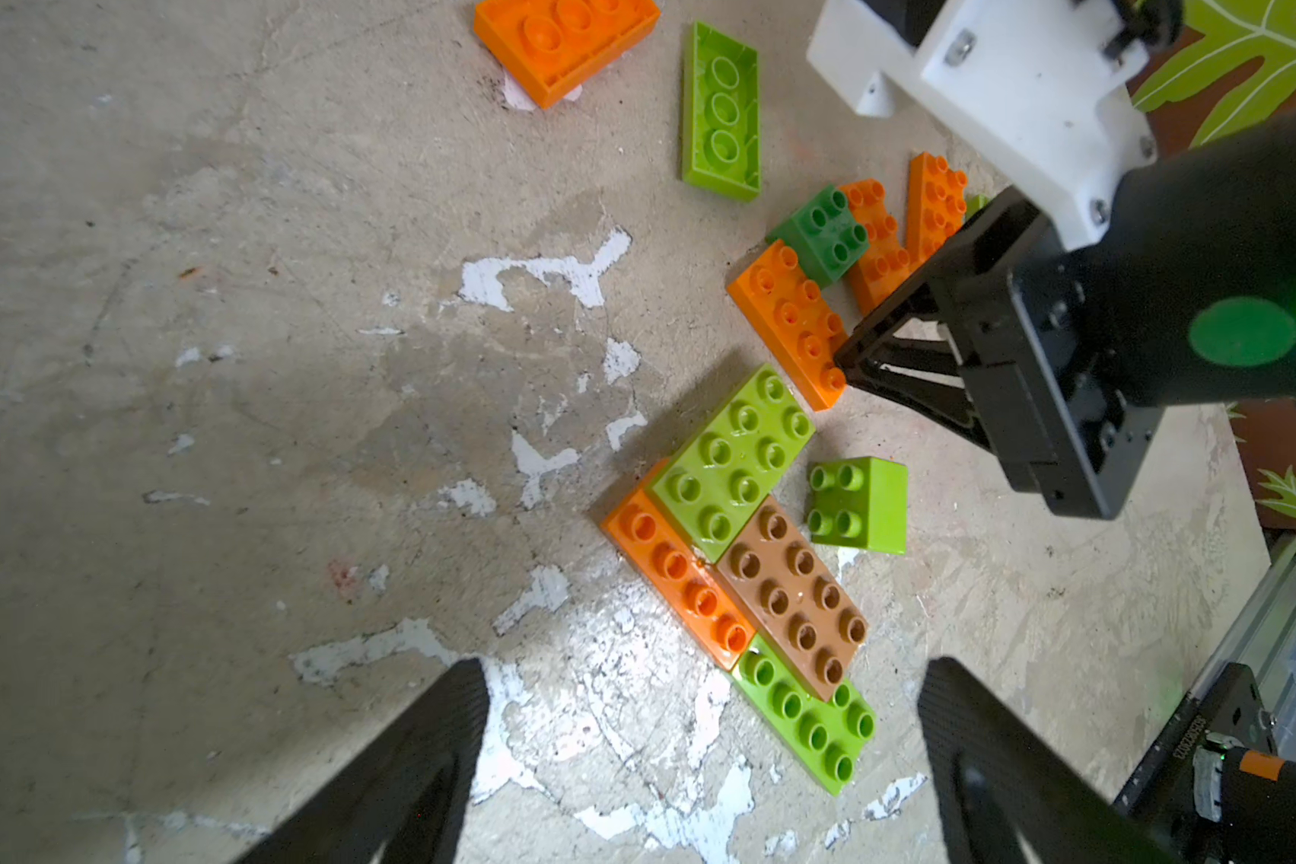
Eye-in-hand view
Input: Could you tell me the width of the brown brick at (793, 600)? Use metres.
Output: About 0.033 m, judging by the image.
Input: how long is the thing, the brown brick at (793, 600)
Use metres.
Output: It's about 0.063 m long.
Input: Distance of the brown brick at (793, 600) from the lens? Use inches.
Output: Around 6.8 in.
